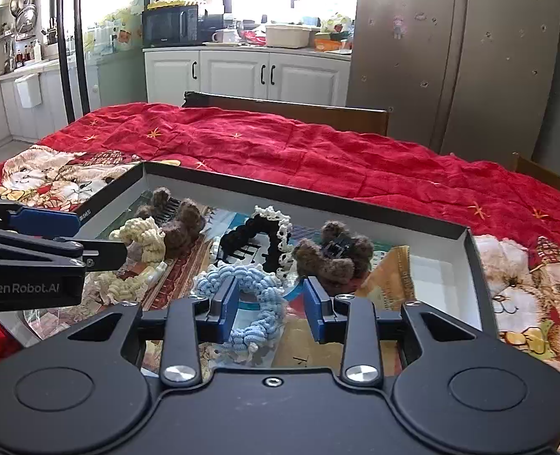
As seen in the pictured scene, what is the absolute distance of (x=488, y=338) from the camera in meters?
0.062

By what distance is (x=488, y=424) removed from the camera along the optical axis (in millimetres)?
37

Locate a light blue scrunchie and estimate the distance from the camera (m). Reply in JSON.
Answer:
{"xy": [251, 287], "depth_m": 0.196}

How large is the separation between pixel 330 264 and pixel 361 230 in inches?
2.88

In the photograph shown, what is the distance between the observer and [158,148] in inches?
15.99

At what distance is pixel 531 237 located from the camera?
0.907 ft

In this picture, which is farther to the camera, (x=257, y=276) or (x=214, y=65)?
(x=214, y=65)

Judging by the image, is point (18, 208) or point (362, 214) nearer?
point (18, 208)

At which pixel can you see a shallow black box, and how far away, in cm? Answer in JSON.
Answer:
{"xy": [316, 204], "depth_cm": 26.2}

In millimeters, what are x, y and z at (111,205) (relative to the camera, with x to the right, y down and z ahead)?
(-157, -18, 258)

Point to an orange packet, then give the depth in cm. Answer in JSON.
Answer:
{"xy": [391, 278], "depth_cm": 17.9}

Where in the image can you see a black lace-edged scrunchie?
(261, 227)

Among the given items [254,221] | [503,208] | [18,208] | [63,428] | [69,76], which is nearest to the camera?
[63,428]

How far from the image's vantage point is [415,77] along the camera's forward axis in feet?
3.446

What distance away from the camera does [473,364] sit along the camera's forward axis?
0.054 m

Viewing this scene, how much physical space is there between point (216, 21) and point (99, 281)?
2021 mm

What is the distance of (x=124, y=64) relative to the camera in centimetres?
172.4

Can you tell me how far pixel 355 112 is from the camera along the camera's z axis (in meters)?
0.573

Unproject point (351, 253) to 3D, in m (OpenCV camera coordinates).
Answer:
(0.049, 0.018, 0.212)

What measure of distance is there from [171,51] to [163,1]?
1.235 feet

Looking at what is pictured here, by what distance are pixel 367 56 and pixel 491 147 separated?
66.1cm
